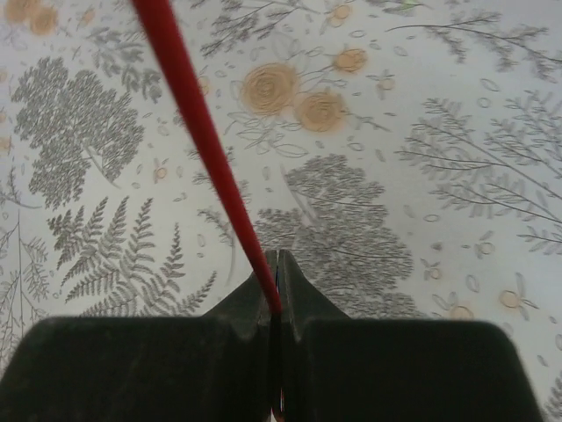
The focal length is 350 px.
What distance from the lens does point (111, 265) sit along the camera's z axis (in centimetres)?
23.3

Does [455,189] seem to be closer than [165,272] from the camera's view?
Yes

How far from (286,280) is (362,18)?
197 mm

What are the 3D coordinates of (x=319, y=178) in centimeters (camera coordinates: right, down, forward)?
(2.3, -2.2, 20.8)

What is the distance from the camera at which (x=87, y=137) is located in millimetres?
264

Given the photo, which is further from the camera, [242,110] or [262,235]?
[242,110]

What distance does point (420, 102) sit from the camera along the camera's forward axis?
0.202m

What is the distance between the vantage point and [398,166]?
197 millimetres

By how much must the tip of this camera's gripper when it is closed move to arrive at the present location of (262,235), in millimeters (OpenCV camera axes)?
(-10, -7, 60)

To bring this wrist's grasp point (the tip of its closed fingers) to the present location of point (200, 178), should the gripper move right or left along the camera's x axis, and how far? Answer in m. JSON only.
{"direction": "left", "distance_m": 0.052}

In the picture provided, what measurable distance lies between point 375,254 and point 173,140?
0.514 feet

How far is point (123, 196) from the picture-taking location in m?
0.243

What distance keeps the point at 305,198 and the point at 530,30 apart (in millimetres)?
160

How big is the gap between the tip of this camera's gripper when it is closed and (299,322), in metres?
0.075

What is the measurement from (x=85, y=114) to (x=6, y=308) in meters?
0.155

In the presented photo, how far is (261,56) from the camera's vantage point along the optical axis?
239 millimetres

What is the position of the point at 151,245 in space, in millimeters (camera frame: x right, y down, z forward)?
(-86, 20, 228)

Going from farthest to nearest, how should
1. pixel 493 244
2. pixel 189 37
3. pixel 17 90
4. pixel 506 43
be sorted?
pixel 17 90 > pixel 189 37 > pixel 506 43 > pixel 493 244

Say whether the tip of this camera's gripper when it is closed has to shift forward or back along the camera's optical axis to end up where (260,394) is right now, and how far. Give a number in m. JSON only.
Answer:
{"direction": "back", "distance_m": 0.088}

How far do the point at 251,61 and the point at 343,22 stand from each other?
67 mm

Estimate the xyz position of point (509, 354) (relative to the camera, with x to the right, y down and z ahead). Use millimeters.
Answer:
(21, 13, 32)

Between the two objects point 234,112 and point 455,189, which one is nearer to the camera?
point 455,189

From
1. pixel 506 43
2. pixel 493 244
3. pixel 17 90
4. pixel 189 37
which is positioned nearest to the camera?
pixel 493 244

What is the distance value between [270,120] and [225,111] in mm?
34

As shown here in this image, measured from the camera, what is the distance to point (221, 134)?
233 mm

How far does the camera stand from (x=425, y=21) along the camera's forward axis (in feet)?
0.698

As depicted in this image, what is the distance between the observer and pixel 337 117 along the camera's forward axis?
0.214 metres
